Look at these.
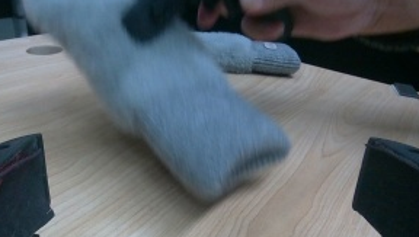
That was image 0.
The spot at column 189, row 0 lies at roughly 194 millimeters from the camera.
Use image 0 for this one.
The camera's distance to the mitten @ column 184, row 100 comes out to 191 millimeters.
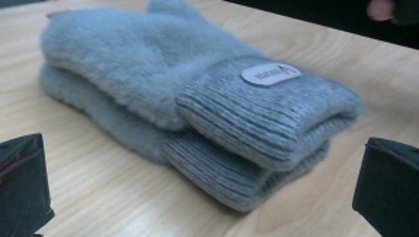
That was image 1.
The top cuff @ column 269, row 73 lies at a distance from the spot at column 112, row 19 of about 108 millimeters.
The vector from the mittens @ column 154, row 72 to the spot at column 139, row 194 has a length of 69 millimeters.
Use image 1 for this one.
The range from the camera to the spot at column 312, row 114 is 144 millimeters.
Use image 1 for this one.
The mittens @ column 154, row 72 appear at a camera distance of 177 millimeters.
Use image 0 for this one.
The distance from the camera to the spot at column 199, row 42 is 213 millimeters.
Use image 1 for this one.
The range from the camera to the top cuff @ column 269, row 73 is 161 millimeters.
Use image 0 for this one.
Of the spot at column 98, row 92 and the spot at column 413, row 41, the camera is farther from the spot at column 413, row 41.
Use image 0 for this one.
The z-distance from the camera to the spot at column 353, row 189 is 225 millimeters.
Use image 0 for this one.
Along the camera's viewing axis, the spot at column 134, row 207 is 180 millimeters out.
